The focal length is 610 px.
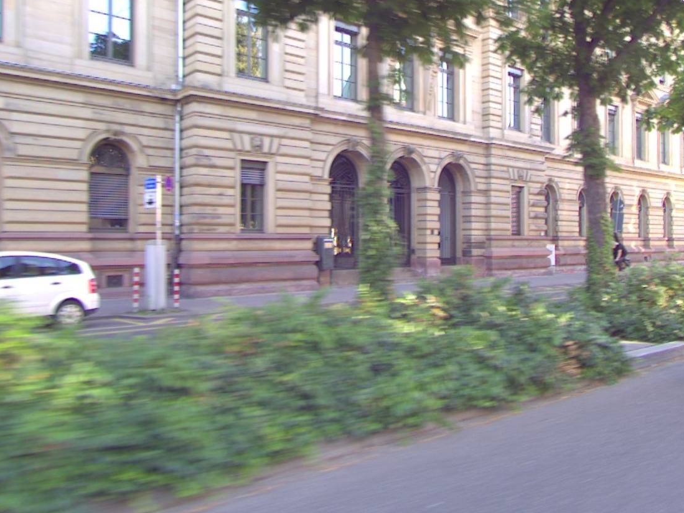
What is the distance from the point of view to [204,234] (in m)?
17.6

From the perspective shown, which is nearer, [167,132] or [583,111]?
[583,111]

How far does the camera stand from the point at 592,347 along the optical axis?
649 cm

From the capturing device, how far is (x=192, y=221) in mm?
17421

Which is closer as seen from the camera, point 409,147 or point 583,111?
point 583,111

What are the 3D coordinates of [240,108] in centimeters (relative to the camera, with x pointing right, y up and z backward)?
(-307, 432, -1831)

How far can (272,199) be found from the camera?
19164mm

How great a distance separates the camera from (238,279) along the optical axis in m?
18.2

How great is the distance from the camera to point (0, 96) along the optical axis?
48.8 ft

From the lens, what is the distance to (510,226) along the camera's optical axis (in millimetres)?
28022

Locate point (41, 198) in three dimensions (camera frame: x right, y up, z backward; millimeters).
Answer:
(-7757, 1435, -15635)

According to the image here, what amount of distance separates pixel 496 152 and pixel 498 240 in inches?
144

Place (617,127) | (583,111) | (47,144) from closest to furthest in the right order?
1. (583,111)
2. (47,144)
3. (617,127)

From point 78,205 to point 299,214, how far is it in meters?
6.71

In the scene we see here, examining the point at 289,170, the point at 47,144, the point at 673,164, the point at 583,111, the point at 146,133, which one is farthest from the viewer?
the point at 673,164

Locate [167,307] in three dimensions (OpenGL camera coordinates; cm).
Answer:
(-427, -119, -1502)

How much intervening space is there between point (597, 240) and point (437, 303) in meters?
5.40

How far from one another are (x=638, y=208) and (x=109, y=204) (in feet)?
107

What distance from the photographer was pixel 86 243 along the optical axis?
16.3 meters

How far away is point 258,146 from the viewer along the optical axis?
61.5 ft

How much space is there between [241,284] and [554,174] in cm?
1974

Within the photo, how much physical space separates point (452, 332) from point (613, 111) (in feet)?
114
